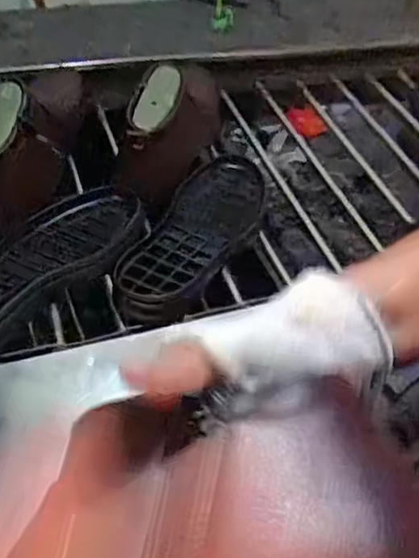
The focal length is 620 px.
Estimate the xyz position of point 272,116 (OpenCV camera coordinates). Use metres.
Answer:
(0.098, -0.252, 0.990)

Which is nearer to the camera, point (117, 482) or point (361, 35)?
point (117, 482)

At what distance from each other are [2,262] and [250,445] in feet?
1.590

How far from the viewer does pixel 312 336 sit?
0.994 feet

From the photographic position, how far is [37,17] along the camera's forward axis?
98.2cm

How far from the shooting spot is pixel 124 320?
62.2 cm

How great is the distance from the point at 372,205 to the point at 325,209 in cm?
7.3

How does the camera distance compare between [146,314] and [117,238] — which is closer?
[146,314]

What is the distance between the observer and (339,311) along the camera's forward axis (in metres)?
0.324

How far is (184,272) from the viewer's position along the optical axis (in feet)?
2.180

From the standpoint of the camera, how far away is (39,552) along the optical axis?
199 millimetres

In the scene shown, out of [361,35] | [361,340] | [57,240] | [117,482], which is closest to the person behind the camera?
[117,482]

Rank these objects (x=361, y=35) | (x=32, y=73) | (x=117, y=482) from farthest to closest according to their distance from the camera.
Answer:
(x=361, y=35) → (x=32, y=73) → (x=117, y=482)

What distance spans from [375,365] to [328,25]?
0.988 m

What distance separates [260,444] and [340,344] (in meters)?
0.094

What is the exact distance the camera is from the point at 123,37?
1017 millimetres

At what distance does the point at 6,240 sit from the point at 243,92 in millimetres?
473

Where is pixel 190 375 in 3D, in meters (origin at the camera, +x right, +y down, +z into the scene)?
(-0.007, 0.038, 0.238)

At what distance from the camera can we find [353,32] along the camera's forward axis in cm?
119.6

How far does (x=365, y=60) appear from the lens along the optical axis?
3.284ft

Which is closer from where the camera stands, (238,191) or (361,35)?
(238,191)

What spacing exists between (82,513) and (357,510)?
104 millimetres

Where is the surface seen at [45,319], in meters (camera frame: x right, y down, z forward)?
(-0.164, 0.041, 0.615)
